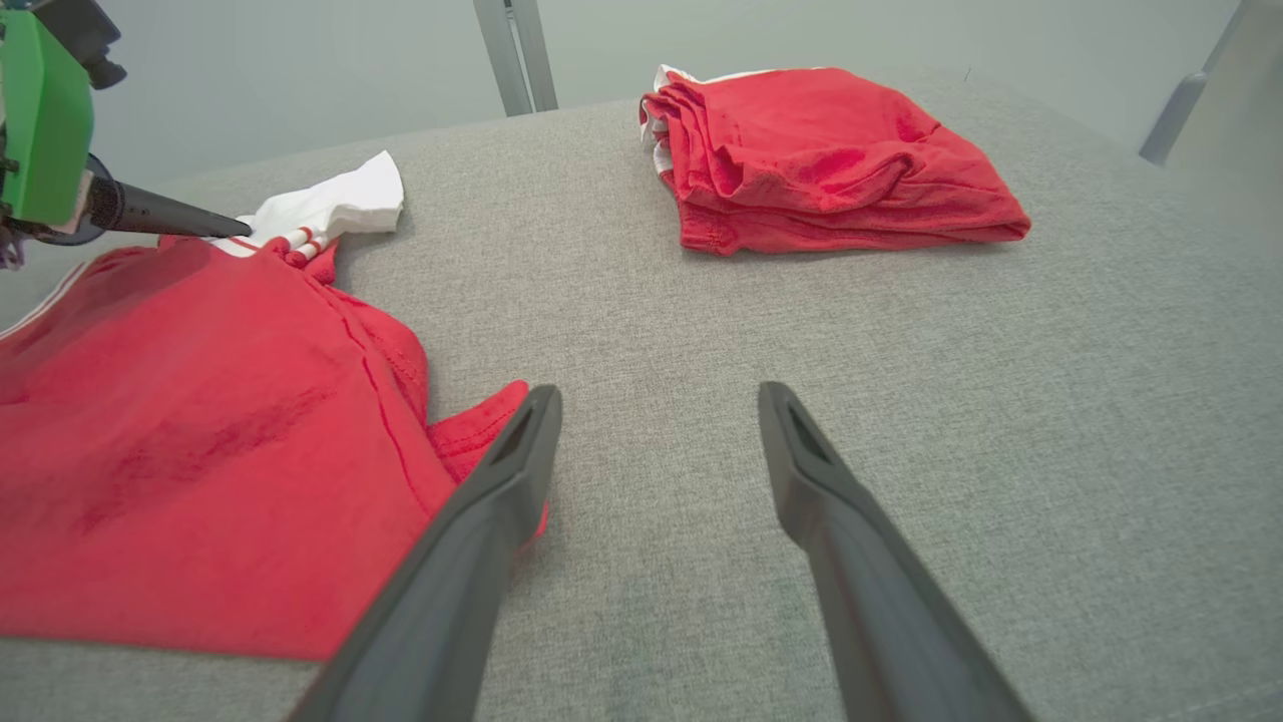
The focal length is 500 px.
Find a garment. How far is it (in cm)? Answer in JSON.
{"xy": [808, 163], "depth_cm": 21.3}
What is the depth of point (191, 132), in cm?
65.5
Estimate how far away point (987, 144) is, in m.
0.311
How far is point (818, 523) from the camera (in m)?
0.076
